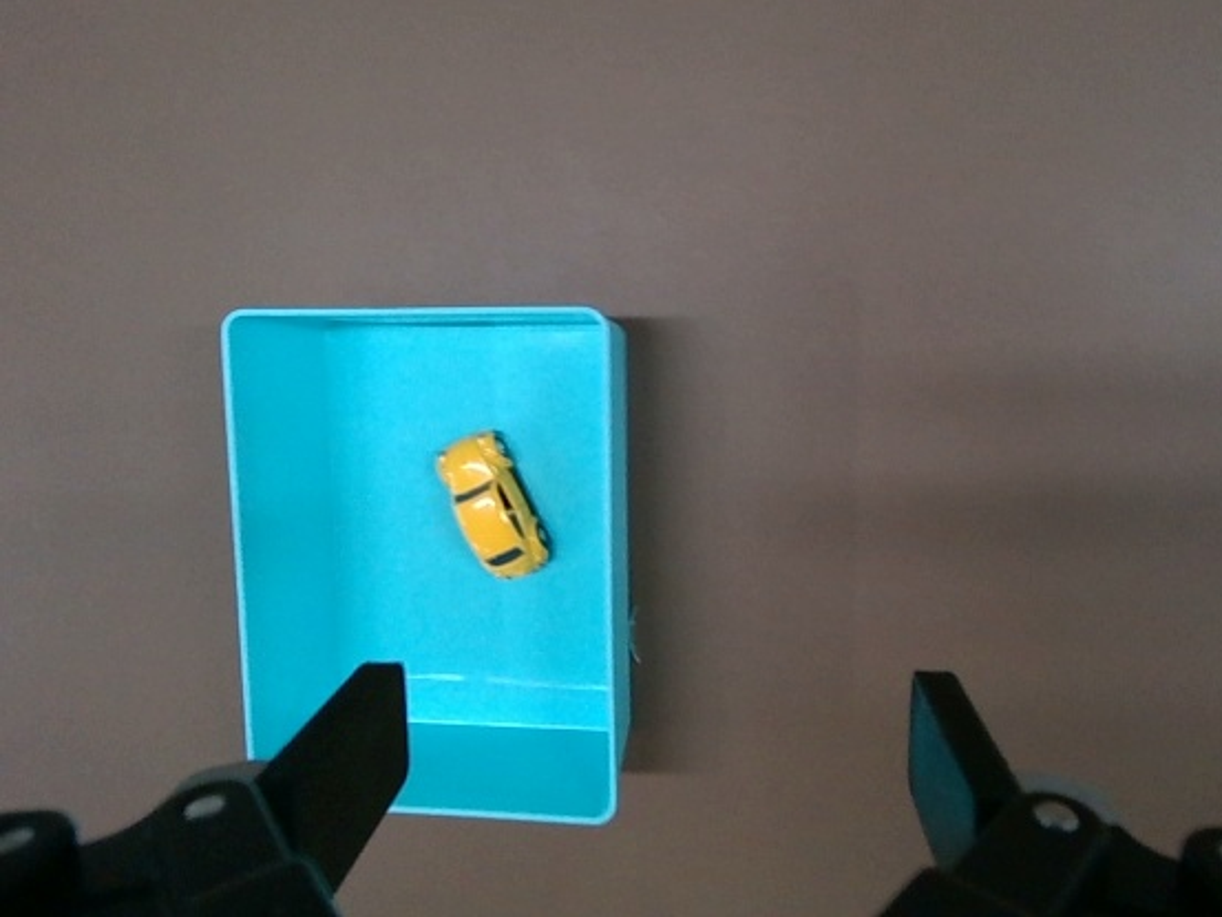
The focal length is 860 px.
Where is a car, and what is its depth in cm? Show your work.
Pixel: (489, 504)
Edges: (462, 441), (523, 576)
Apparent size = sqrt((523 - 462)^2 + (576 - 441)^2) = 148 px
True size ≈ 10.3 cm
Depth = focal length * true size / apparent size = 860 * 10.3 / 148 = 59.9 cm
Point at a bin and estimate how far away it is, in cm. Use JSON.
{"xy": [509, 765], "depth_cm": 58.6}
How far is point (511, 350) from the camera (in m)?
0.61
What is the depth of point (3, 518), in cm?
65.5
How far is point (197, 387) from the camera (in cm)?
63.2
